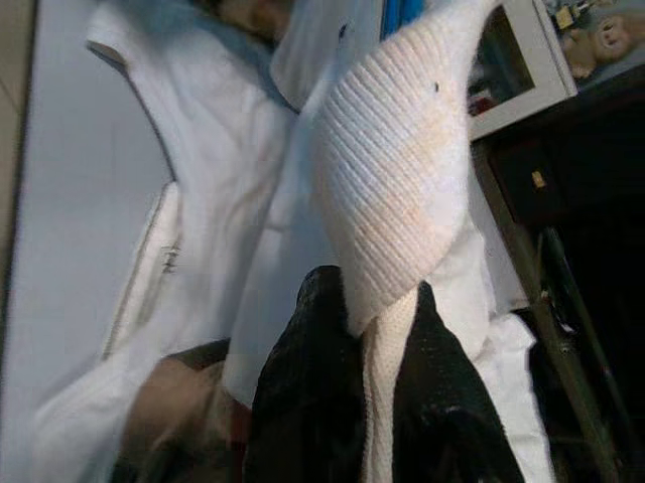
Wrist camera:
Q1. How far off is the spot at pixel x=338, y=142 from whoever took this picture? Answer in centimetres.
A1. around 5.7 cm

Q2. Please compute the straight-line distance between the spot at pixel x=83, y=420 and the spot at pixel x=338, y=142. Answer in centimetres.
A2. around 19.0 cm

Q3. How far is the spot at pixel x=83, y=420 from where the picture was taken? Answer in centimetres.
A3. around 18.1 cm

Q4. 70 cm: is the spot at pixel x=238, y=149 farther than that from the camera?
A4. no

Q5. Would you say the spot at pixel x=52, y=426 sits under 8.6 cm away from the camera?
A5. no

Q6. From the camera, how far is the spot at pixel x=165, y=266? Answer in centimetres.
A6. around 23.7 cm

